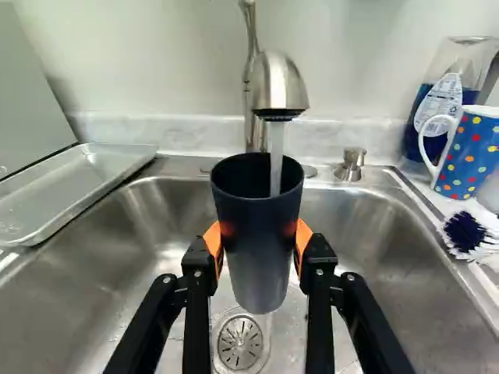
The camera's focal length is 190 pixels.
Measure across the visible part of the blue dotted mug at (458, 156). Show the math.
Physical size ≈ 13.6 cm
Opposite edges: (458, 118), (458, 199)
Apparent size = 199 - 118 = 81 px
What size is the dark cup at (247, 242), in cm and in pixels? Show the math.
Physical size ≈ 16.0 cm
Opposite edges: (239, 303), (260, 153)
Apparent size = sqrt((260 - 239)^2 + (303 - 153)^2) = 151 px
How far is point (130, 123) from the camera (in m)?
0.471
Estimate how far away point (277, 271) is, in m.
0.163
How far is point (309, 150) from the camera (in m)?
0.450
